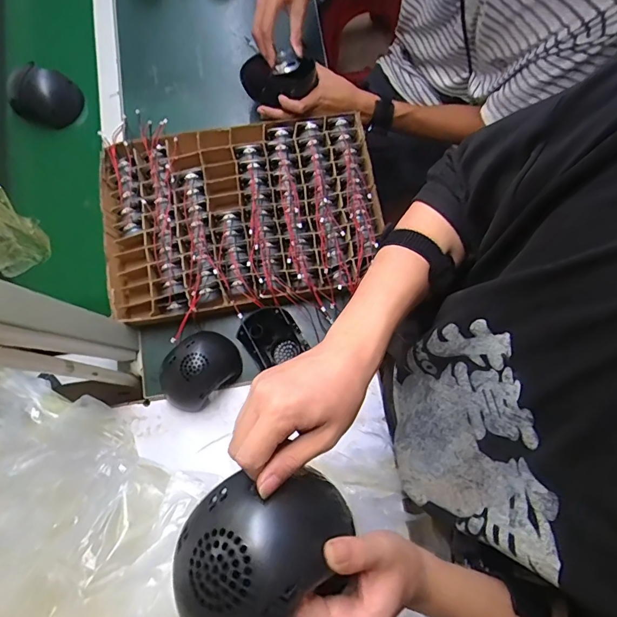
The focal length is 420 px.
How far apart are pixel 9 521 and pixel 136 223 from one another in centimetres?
45.0

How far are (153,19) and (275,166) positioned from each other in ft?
1.455

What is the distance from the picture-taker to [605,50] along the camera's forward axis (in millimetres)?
581

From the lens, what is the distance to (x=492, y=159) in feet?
1.053

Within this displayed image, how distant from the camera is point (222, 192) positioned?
2.432 feet

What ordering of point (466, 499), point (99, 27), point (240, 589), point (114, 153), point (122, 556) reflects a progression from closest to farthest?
point (240, 589) < point (466, 499) < point (122, 556) < point (114, 153) < point (99, 27)

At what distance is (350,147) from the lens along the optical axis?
2.380ft

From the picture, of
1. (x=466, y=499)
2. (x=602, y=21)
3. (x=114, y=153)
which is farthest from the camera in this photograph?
(x=114, y=153)

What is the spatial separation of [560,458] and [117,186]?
2.365 feet

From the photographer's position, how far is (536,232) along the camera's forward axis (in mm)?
276

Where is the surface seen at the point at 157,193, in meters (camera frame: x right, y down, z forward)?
(-0.256, -0.195, 0.707)

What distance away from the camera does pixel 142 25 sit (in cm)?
83.4

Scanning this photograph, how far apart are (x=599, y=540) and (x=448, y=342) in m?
0.161

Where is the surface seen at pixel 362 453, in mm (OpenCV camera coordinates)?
(81, 216, 625)

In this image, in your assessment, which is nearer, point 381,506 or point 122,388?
point 381,506

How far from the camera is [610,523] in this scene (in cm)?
23.6

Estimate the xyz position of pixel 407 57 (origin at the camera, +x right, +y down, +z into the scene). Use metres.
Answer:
(0.219, -0.558, 0.928)

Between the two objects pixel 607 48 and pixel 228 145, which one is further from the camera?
pixel 228 145

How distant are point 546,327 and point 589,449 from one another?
75 mm

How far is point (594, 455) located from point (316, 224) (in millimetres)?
525

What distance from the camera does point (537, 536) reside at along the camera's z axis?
292mm

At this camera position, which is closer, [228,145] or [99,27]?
[228,145]

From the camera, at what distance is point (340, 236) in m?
0.691
